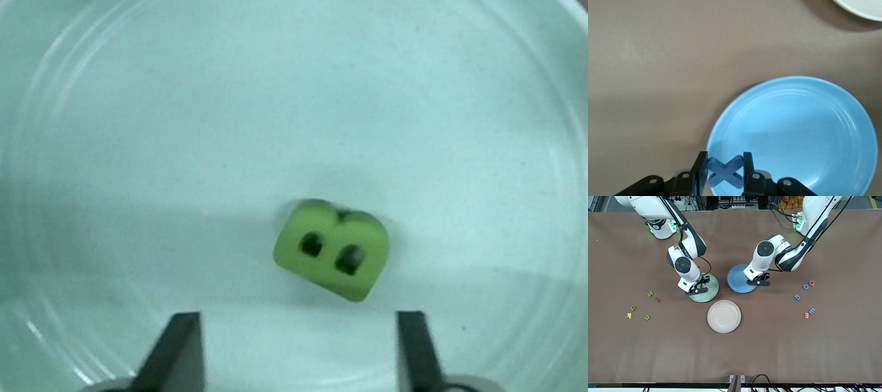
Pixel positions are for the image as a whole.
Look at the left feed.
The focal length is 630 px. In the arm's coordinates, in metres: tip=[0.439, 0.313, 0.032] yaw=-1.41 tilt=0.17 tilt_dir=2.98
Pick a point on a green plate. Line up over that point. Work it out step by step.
Green plate: pixel (142, 45)
Where the gripper would land: (309, 272)
Offset right in the image ≈ -0.045 m
Offset up in the image ≈ 0.072 m
Image right, in the arm's axes = (cos(yaw), sin(yaw)) = (cos(-1.41), sin(-1.41)) = (0.160, -0.987)
Image up, in the arm's axes = (-sin(yaw), cos(yaw)) = (0.987, 0.160)
Move = offset right × image right + offset up × image up = -0.045 × (0.160, -0.987) + 0.072 × (0.987, 0.160) = (0.064, 0.056) m
Goal = tip + move = (0.439, 0.313) + (0.064, 0.056) = (0.503, 0.369) m
Distance to move = √(0.064² + 0.056²) = 0.085 m
Lined up to begin with (within 0.02 m)? 0.085 ≥ 0.02, so no
